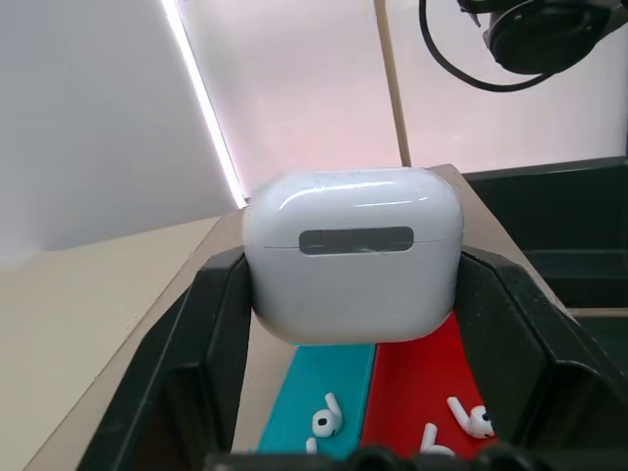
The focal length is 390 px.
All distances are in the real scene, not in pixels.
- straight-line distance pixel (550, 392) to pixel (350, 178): 5 cm
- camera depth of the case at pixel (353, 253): 9 cm
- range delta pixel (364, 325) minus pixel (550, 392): 3 cm
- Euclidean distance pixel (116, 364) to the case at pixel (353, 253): 35 cm
